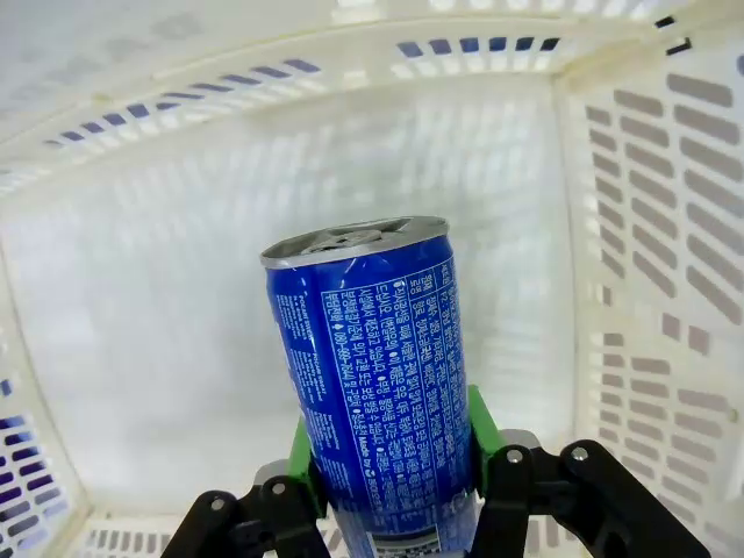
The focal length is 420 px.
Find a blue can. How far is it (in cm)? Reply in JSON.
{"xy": [363, 295], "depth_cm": 9.1}
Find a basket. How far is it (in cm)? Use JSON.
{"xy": [179, 136], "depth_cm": 18.2}
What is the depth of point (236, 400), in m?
0.222
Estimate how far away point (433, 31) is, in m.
0.114
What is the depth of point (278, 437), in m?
0.230
